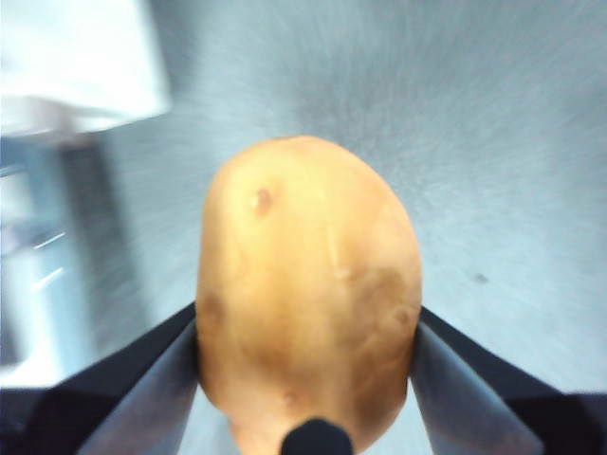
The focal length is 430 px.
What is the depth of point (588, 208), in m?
0.23
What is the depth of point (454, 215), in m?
0.24
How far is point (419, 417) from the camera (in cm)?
24.8
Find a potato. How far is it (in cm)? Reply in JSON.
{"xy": [307, 295], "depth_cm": 8.8}
